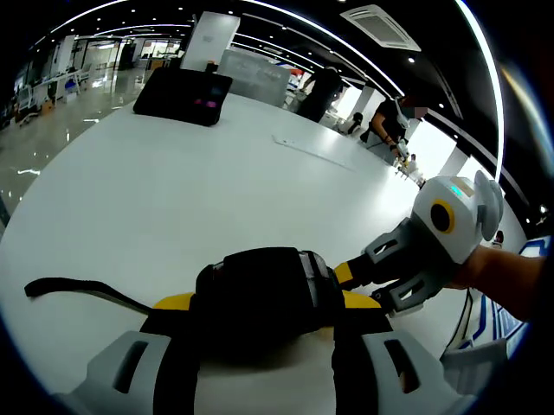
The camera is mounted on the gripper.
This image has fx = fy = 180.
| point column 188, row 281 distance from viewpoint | 144 mm |
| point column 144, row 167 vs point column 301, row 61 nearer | Point column 144, row 167 |
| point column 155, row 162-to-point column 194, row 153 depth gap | 54 mm |
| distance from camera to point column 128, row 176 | 196 mm |
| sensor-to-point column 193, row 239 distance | 179 mm |
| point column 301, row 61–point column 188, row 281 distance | 6606 mm |
